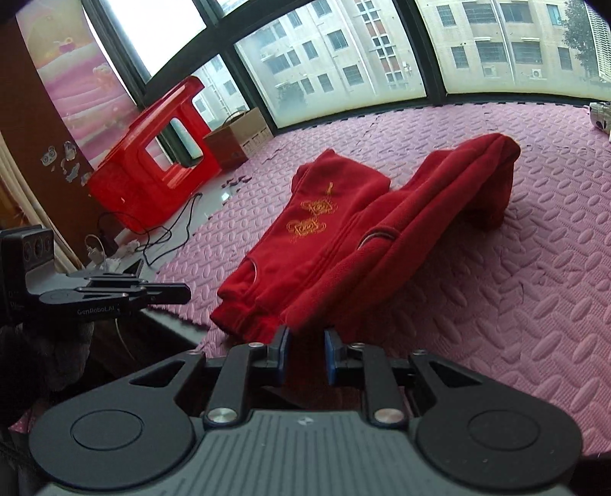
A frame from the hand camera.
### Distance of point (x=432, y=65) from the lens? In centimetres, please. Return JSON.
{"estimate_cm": 54}

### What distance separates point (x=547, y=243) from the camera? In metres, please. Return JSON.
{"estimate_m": 0.21}

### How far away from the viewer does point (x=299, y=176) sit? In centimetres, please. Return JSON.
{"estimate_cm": 49}

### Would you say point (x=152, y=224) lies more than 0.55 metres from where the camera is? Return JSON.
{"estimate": true}

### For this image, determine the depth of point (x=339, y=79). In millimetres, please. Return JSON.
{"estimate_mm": 731}

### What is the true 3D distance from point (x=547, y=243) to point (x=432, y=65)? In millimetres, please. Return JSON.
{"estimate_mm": 597}

